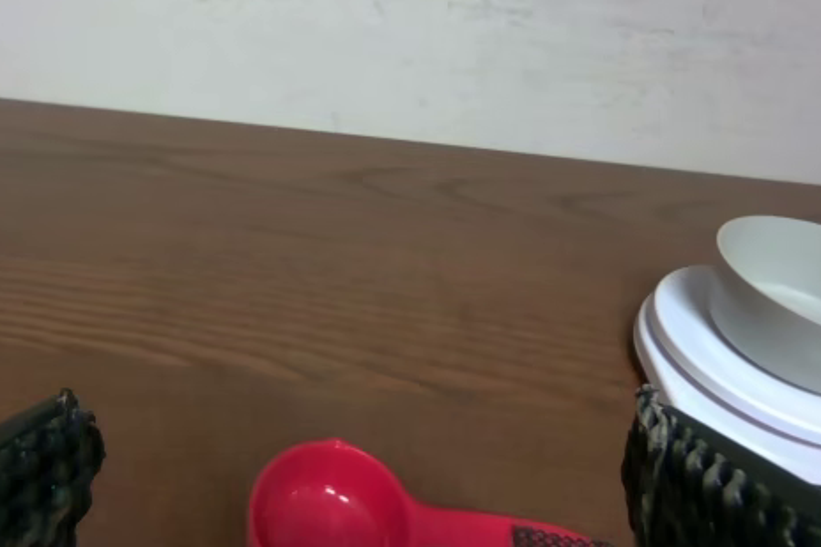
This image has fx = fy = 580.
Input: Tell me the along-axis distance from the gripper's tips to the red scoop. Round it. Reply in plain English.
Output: In the pointing direction, the distance still to close between the jaws and the red scoop is 4 inches.
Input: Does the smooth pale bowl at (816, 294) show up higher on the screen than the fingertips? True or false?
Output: True.
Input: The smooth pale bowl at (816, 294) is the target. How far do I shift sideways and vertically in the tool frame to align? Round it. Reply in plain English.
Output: The in-plane displacement from the gripper axis to the smooth pale bowl at (816, 294) amounts to 11 inches right and 4 inches down.
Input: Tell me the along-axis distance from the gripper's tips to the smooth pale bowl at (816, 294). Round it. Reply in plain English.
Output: In the pointing direction, the distance still to close between the jaws and the smooth pale bowl is 9 inches.
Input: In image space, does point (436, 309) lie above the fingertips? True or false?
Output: True.
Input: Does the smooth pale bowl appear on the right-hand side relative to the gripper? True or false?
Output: True.
